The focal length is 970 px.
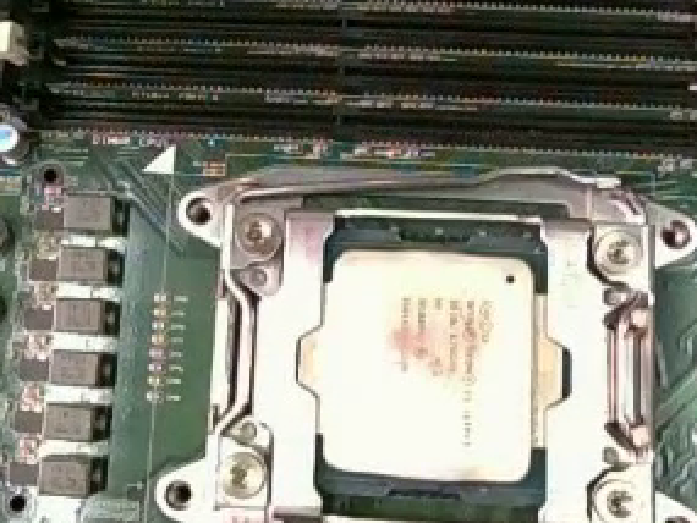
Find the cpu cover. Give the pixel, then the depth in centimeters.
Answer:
(438, 233), 19.5 centimeters

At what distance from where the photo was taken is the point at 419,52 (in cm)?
20.0

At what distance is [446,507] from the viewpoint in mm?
188

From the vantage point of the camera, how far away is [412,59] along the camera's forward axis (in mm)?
198

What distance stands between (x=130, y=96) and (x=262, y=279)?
4.8 centimetres

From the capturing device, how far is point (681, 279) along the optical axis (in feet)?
0.641

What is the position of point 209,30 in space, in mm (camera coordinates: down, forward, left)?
(-48, 197, 29)

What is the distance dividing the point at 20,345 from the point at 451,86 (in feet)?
0.334

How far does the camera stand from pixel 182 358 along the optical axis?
0.192 meters

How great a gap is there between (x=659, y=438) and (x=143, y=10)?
133mm

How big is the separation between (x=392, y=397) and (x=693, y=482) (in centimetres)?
5.9

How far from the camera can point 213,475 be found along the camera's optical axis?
185 millimetres

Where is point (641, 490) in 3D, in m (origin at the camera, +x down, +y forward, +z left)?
(0.042, 0.185, -0.053)

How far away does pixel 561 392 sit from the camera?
0.186 meters

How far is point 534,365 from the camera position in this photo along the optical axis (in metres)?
0.186
